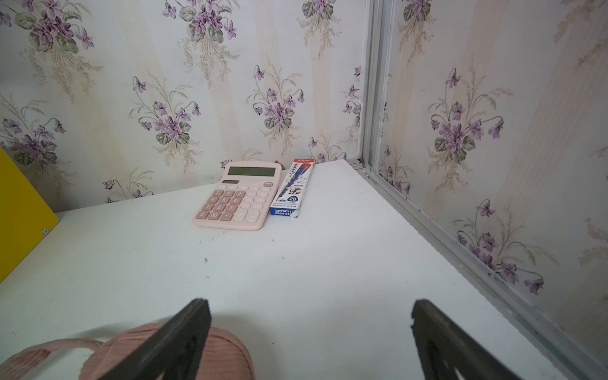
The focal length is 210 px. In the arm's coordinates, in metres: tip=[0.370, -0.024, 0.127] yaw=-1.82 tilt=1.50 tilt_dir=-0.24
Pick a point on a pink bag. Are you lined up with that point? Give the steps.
Pink bag: at (226, 363)
Going straight down, the gripper lands: below the picture
Gap right in the picture ≈ -0.068 m
Gap up in the picture ≈ 0.020 m
Picture right, in the arm's axes = (cos(yaw), sin(yaw)) = (cos(-1.82), sin(-1.82)) = (-0.247, -0.969)
Picture up, in the arm's axes = (-sin(yaw), cos(yaw)) = (0.969, -0.247)
Move = gap right * picture right + gap up * picture up = -0.068 * (-0.247, -0.969) + 0.020 * (0.969, -0.247) = (0.036, 0.061) m
New position = tip + move = (0.370, -0.024) + (0.036, 0.061) = (0.406, 0.037) m
Distance to move = sqrt(0.036^2 + 0.061^2) = 0.071 m
Lined up (within 0.02 m)? 0.071 >= 0.02, so no
